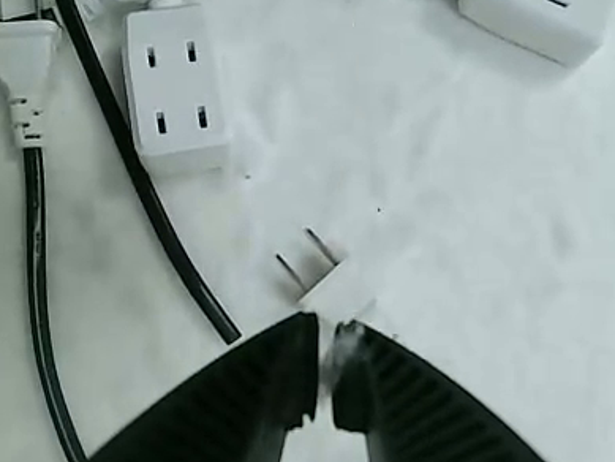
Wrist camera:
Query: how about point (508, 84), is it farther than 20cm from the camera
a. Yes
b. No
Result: a
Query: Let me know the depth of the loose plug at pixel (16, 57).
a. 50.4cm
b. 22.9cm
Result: b
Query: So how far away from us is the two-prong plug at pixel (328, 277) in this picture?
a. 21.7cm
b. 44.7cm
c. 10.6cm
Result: a
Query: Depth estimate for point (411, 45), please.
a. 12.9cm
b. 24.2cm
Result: b
